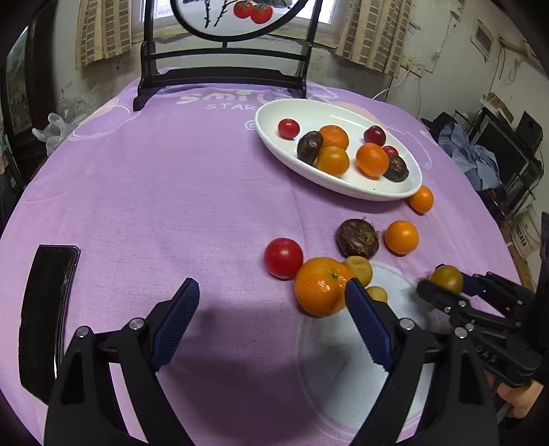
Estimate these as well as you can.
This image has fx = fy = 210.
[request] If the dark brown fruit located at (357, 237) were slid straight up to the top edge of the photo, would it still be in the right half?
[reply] yes
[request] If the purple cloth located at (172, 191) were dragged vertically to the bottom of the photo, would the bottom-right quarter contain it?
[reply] no
